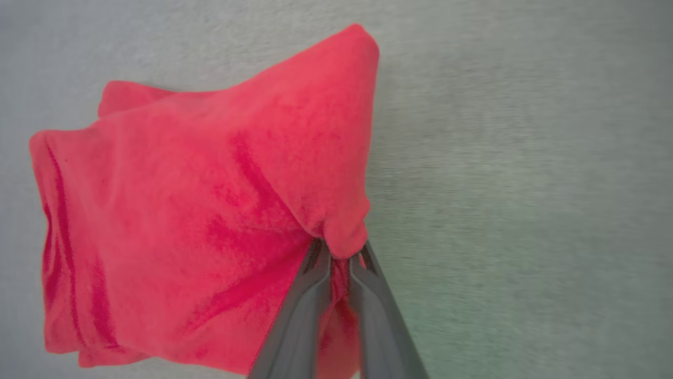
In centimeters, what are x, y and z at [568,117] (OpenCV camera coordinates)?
(12.6, -4.9, 13.9)

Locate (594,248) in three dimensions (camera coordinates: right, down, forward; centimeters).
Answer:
(13.0, 2.1, 12.8)

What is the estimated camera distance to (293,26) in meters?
0.186

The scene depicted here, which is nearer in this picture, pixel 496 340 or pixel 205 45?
pixel 496 340

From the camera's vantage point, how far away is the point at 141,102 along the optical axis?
0.642 feet

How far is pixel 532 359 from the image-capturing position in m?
0.127

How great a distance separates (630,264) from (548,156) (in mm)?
66

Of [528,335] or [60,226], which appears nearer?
[528,335]

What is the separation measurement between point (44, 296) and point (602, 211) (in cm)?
37.6

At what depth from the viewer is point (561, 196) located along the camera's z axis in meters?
0.134

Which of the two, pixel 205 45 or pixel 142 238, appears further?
pixel 205 45

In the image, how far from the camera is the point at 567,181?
13.5cm

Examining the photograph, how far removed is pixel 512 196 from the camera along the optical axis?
139 mm

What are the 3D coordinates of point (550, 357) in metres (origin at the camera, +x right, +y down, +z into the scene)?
(0.106, 0.074, 0.125)

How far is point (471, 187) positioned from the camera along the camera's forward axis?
0.143 metres

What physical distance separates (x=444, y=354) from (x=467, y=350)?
0.012 metres

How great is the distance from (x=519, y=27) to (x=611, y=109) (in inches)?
2.75

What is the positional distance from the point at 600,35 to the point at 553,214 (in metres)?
0.111

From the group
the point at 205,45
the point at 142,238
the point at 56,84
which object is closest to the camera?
the point at 142,238

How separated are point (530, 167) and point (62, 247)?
1.070 ft

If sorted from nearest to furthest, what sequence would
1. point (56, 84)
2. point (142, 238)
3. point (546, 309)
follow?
point (546, 309), point (142, 238), point (56, 84)

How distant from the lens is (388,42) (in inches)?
6.58

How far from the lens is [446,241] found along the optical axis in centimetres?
14.2
